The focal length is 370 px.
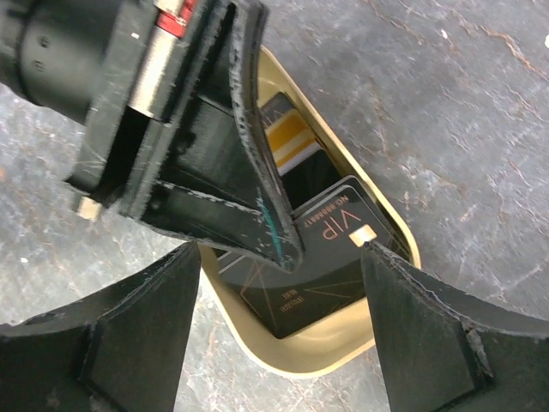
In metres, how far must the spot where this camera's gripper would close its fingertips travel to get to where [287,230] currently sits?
0.024

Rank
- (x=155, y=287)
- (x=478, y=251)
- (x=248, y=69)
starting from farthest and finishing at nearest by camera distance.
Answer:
(x=478, y=251) > (x=248, y=69) > (x=155, y=287)

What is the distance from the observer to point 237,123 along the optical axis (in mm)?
142

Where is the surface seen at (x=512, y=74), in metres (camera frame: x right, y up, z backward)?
(0.131, 0.072, -0.199)

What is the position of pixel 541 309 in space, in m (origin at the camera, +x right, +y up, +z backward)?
(0.134, -0.052, -0.181)

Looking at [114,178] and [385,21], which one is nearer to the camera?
[114,178]

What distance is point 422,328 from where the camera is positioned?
0.084 metres

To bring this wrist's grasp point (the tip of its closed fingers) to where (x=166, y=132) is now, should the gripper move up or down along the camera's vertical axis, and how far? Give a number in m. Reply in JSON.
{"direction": "up", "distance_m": 0.045}

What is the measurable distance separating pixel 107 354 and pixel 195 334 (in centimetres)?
18.4

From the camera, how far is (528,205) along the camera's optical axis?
189mm

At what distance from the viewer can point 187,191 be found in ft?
0.519

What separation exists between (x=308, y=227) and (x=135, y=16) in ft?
0.370

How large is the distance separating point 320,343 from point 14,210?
0.942 ft

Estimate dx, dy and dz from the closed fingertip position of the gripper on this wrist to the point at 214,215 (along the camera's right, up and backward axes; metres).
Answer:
(-0.030, 0.013, -0.022)

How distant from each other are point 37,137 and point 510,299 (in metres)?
0.372

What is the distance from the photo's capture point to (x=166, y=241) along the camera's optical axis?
0.264m

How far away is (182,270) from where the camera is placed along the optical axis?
12.2 centimetres

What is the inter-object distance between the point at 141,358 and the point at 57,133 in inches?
11.47

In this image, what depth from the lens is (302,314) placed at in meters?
0.199

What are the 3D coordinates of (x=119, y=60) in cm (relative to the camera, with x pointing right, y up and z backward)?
(-4.9, 4.6, -11.9)

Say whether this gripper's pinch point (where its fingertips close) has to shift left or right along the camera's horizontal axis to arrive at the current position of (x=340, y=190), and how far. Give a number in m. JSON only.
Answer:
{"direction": "right", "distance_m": 0.029}

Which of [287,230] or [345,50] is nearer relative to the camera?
[287,230]

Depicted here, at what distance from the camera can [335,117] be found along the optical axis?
0.232 meters

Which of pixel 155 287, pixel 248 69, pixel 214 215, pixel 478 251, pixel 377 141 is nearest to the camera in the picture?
pixel 155 287

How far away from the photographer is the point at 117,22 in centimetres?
11.5

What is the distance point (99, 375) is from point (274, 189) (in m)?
0.107

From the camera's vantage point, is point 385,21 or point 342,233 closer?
point 342,233
